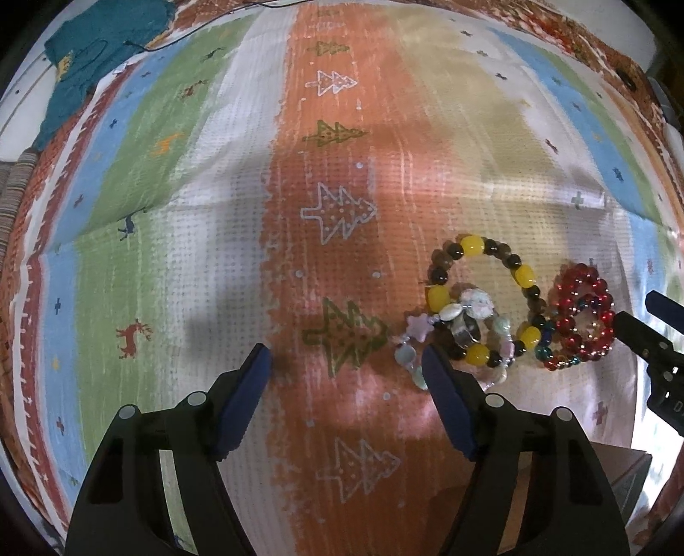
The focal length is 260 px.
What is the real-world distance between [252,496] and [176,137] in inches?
10.20

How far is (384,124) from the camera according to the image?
16.1cm

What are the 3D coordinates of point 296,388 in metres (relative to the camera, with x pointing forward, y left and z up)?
(0.118, 0.024, -0.051)

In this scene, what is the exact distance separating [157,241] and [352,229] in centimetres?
12.4

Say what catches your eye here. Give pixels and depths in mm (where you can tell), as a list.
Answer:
- pastel shell-and-star bracelet [417, 324]
- red glass-bead bracelet [594, 278]
- brown cardboard box [619, 475]
- teal knitted garment [98, 56]
- striped cloth [205, 239]: 135 mm
- yellow-and-dark bracelet [523, 273]

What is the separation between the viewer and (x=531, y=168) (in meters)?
0.151

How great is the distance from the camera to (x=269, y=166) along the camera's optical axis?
0.146 m

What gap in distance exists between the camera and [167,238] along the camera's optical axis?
5.29 inches

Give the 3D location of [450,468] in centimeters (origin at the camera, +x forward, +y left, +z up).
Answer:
(11.0, -5.7, -10.3)

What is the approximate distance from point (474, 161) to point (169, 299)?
0.213 m

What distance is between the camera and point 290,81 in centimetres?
17.4

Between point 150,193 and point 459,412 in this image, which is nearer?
point 459,412

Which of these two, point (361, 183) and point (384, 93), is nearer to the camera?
point (361, 183)

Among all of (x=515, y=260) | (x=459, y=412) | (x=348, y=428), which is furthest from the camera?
(x=515, y=260)

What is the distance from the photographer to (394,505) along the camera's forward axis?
0.102 meters

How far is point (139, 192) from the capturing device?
0.147 metres

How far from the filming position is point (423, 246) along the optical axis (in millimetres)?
140

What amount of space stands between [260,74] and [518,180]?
23.7 centimetres
